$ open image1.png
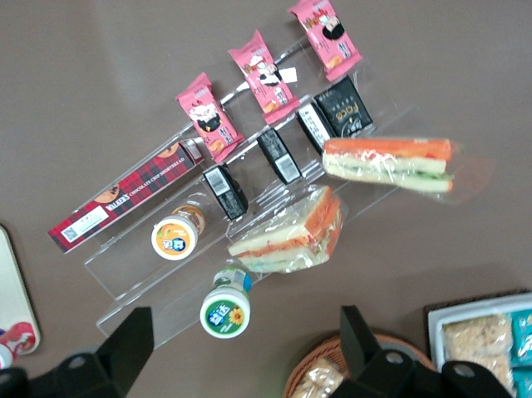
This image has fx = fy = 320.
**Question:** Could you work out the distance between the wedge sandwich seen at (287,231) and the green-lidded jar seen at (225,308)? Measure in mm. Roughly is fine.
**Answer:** 113 millimetres.

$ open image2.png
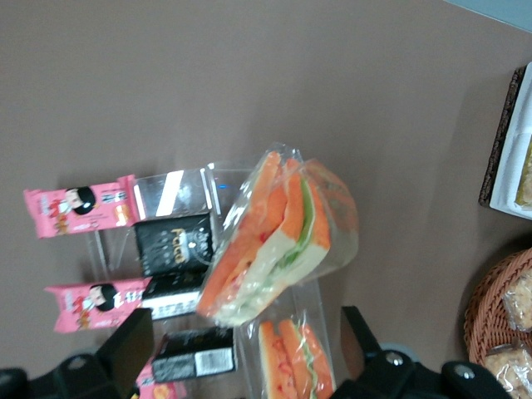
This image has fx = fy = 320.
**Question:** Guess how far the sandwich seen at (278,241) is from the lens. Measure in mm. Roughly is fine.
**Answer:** 176 millimetres.

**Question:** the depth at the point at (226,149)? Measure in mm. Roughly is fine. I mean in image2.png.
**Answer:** 415 millimetres.

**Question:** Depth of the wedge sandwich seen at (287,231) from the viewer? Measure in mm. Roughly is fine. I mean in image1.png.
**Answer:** 325 millimetres.

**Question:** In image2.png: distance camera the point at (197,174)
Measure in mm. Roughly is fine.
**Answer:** 413 millimetres.

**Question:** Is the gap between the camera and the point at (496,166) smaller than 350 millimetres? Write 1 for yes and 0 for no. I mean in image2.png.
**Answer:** 0

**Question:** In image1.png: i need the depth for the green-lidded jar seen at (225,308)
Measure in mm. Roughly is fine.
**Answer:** 351 millimetres.

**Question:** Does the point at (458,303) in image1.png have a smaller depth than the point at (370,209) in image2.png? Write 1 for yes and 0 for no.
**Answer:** 0

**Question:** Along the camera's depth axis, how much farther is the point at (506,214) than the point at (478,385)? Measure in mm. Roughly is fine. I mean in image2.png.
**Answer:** 379 millimetres.

